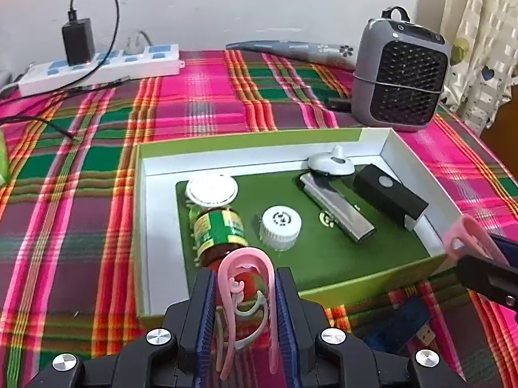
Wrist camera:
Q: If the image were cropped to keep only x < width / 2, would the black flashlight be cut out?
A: yes
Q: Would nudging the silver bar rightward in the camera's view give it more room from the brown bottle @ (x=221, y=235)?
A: yes
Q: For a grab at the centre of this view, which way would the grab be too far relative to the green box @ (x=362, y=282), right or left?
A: left
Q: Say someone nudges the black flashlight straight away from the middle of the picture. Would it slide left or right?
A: right
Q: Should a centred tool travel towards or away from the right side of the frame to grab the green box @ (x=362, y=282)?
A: towards
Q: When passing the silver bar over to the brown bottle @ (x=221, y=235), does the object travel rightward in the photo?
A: no
